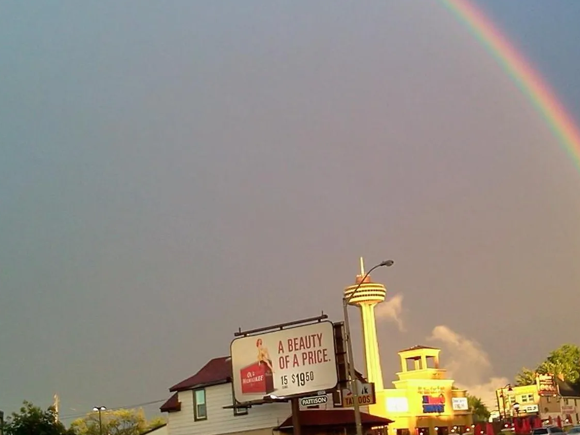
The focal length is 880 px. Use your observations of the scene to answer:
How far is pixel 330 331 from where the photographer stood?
47.4 m

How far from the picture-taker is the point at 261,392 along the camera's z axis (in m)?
47.3

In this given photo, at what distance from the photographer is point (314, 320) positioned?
48193 millimetres

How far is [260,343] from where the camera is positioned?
162ft

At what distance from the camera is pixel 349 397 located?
51.9 m

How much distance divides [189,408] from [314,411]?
24.2 feet

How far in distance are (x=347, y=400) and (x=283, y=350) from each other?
21.5 ft

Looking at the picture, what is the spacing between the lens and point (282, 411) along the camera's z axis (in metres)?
48.0

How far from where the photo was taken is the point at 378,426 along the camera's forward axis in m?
51.8

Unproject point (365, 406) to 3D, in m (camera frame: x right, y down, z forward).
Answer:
(6.17, 15.39, 70.99)

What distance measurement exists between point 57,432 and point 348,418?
18.2 metres

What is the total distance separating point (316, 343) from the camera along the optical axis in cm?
4736

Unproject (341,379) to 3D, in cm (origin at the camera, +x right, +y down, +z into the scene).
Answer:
(271, 858, 4627)

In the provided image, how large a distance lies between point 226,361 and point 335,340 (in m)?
9.69

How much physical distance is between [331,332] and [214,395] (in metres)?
8.04

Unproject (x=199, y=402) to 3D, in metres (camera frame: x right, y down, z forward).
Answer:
(-5.12, 10.54, 50.32)

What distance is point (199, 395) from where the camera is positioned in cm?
5039

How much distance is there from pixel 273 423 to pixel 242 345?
16.2ft
